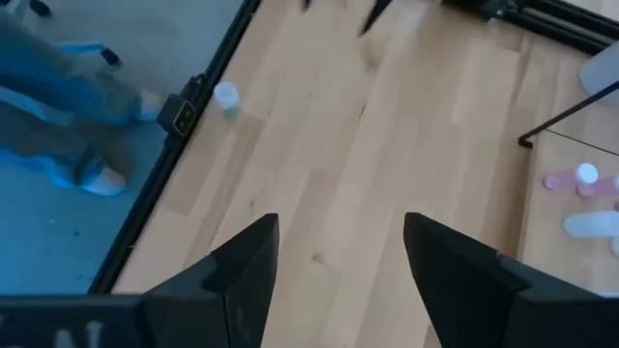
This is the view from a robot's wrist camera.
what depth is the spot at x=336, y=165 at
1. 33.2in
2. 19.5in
2
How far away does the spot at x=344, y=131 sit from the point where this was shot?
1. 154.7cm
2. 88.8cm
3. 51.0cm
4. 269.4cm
3
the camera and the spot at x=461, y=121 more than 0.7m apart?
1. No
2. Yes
1
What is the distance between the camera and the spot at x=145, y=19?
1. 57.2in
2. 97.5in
1
